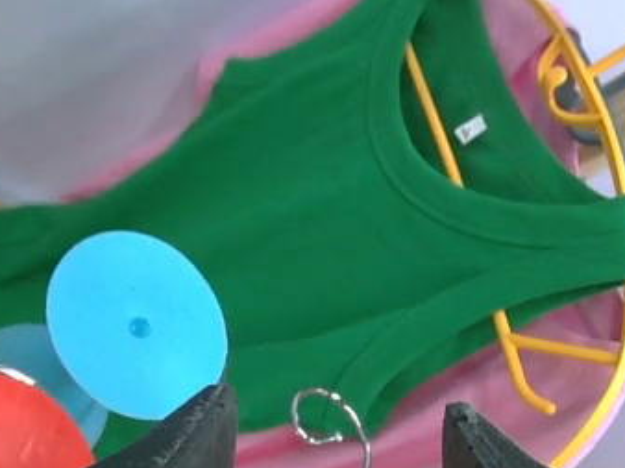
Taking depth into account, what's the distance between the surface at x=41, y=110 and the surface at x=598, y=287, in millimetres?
496 millimeters

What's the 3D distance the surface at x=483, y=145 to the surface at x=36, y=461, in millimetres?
315 millimeters

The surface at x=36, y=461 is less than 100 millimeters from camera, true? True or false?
false

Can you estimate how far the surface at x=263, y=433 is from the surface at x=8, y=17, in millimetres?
372 millimeters

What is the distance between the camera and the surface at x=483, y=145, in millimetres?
434 millimeters

